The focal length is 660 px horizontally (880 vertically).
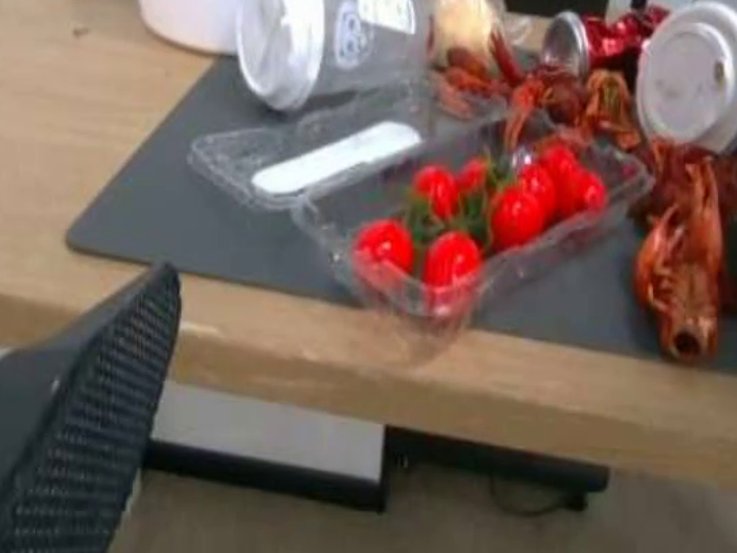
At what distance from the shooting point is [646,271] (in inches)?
12.64

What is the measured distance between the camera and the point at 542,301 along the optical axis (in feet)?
1.031

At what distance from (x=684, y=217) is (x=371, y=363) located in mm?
184

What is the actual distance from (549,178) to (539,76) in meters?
0.151

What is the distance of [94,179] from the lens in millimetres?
361

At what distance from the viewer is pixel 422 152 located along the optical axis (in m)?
0.373

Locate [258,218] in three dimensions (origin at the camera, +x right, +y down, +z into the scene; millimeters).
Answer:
(-56, -22, 344)

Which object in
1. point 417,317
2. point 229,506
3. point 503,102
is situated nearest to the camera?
point 417,317

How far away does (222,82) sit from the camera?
47.7cm

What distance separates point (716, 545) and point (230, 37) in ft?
3.759

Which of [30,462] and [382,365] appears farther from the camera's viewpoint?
[382,365]

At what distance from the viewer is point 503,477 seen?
1.261m

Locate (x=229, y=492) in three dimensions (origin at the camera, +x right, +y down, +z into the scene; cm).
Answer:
(-23.8, 28.2, 118.4)

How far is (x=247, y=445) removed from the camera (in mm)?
1167

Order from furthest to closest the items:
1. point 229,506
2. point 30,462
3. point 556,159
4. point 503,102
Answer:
point 229,506 > point 503,102 > point 556,159 > point 30,462

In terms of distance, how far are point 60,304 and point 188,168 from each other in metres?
0.112

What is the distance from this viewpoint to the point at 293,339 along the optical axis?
0.278 meters

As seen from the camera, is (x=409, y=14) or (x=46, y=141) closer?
(x=46, y=141)

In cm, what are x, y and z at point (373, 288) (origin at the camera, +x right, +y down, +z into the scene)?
(0.3, 0.4, 27.8)

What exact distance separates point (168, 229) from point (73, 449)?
0.823 ft

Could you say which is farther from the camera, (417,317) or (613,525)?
(613,525)

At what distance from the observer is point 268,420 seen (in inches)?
45.15

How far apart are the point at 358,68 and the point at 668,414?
0.875ft
